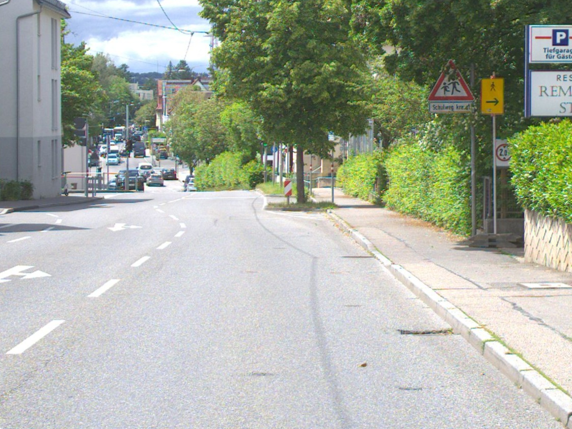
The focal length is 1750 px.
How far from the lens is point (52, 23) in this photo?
7572cm

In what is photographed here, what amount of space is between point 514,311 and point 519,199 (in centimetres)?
1379

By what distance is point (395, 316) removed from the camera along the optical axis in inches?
704

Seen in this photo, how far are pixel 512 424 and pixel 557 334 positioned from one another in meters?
4.36

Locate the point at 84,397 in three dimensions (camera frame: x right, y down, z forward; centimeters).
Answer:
(-132, 118, 1144)

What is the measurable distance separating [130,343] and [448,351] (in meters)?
2.71

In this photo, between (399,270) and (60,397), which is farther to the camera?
(399,270)

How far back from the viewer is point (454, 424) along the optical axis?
1048 cm

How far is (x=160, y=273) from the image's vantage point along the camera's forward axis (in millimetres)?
24225

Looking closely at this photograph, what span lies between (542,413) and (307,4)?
47.2m

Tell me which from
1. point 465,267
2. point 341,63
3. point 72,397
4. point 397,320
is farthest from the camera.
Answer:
point 341,63

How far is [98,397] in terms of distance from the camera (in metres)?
11.7

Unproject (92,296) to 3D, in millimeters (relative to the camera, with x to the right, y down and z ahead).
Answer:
(-2191, 928, 19879)

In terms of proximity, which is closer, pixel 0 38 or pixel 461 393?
pixel 461 393

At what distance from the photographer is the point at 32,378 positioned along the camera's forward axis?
488 inches

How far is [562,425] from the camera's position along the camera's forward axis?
10507mm

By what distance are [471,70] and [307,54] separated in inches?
1100

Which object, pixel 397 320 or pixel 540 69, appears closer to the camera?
pixel 397 320

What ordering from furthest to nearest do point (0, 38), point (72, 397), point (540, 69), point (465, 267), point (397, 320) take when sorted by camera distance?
point (0, 38) > point (540, 69) > point (465, 267) > point (397, 320) > point (72, 397)

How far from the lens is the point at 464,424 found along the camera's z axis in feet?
34.3

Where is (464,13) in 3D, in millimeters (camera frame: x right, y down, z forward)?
(3298, -3698, 32224)

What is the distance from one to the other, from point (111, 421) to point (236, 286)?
38.3 ft

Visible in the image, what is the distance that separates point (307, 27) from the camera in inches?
2287
